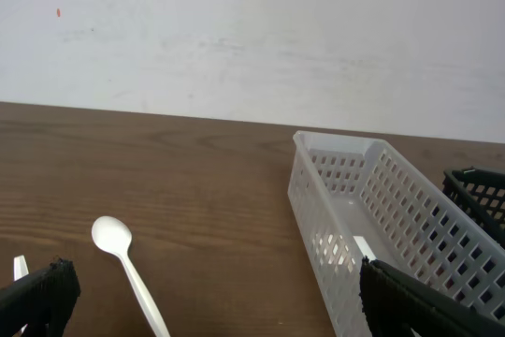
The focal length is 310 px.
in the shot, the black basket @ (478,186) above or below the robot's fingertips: Above.
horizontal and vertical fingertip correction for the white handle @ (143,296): 2.6 in left; 5.8 in down.
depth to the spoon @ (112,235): 12.6 in.
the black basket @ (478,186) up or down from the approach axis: Down.
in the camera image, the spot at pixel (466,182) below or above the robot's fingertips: Above.
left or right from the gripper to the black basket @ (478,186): Right.
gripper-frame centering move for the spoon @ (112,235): 4.3 in left; 5.2 in down.
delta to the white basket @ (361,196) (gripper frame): 7.8 in right; 5.7 in down; 11.3 in forward.
